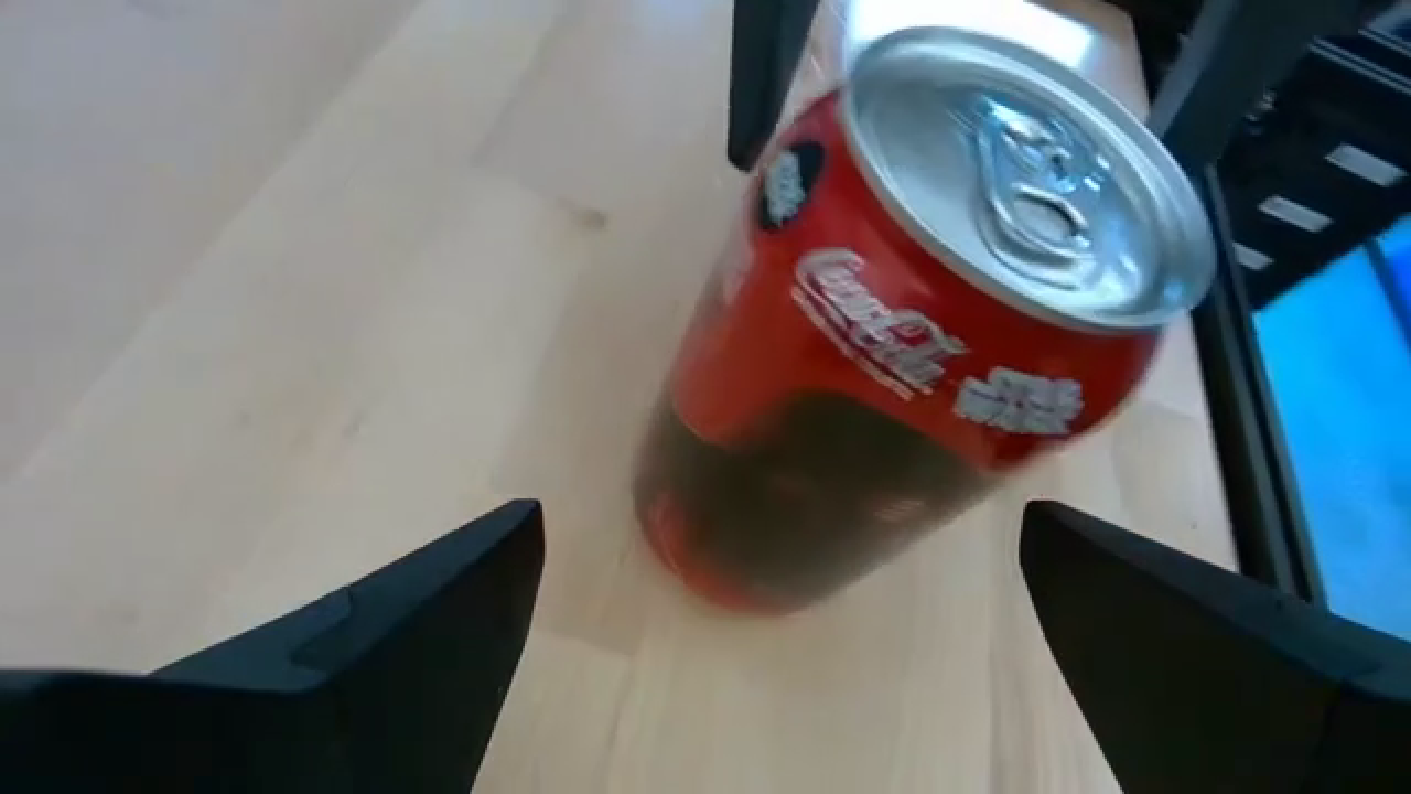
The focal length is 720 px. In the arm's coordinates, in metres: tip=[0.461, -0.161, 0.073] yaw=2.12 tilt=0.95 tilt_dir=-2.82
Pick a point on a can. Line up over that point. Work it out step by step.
Can: pixel (966, 261)
Spot straight below the gripper: (659, 649)
Offset right in the image ≈ 0.009 m
Offset up in the image ≈ 0.018 m
Image right, in the arm's axes = (cos(yaw), sin(yaw)) = (cos(2.12), sin(2.12)) = (-0.522, 0.853)
Image up, in the arm's axes = (-sin(yaw), cos(yaw)) = (-0.853, -0.522)
Move = offset right * image right + offset up * image up = 0.009 * (-0.522, 0.853) + 0.018 * (-0.853, -0.522) = (-0.020, -0.002) m
Target = tip + move = (0.461, -0.161) + (-0.020, -0.002) = (0.441, -0.163) m
Length of the move = sqrt((-0.020)^2 + (-0.002)^2) = 0.02010 m
Lined up before the move (within 0.02 m)? 0.02010 >= 0.02, so no
